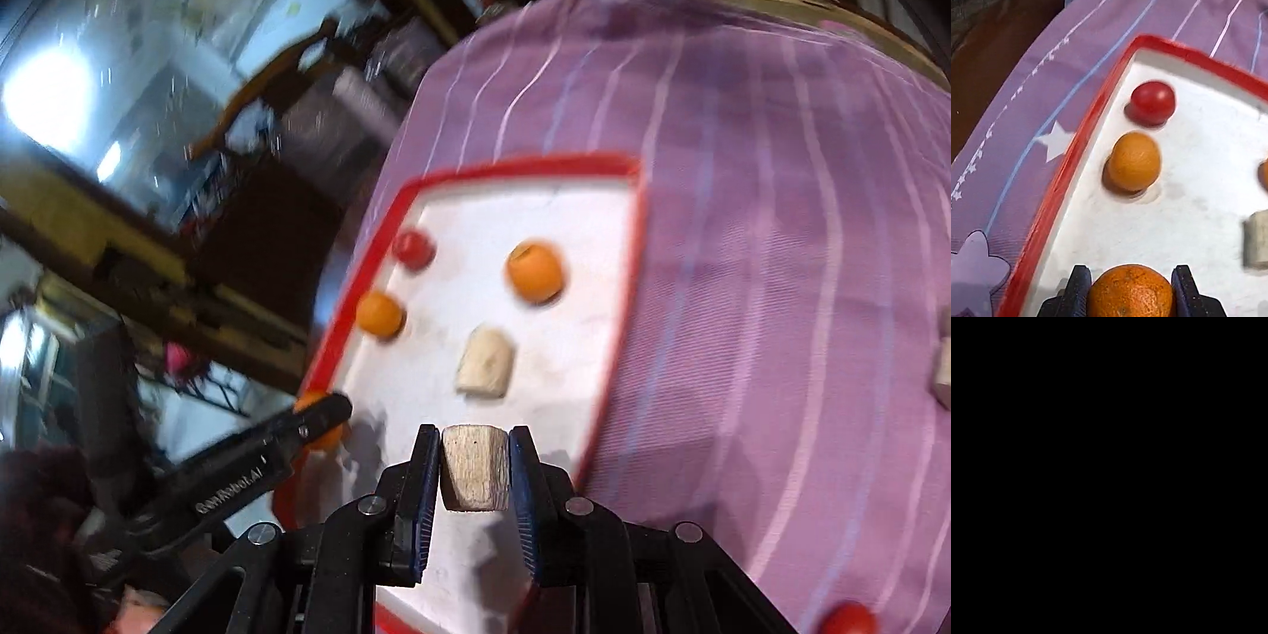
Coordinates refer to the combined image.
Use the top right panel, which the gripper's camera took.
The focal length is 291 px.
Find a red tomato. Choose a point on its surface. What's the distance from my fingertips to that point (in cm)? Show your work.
Where the fingertips would meet: at (1130, 273), depth ≈ 13.1 cm
Red tomato: at (1153, 100), depth ≈ 19.0 cm
Forward = object depth - fingertip depth = 19.0 - 13.1 = 5.9 cm
Right of the fingertips ≈ 1.5 cm
Down from the fingertips ≈ -10.1 cm
Distance = √(forward² + right² + down²) = √(5.9² + 1.5² + (-10.1)²) = 11.8 cm
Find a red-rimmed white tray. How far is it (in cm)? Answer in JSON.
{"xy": [1227, 73], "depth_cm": 23.1}
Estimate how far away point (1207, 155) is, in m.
0.208
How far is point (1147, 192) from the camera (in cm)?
18.3
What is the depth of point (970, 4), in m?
0.401
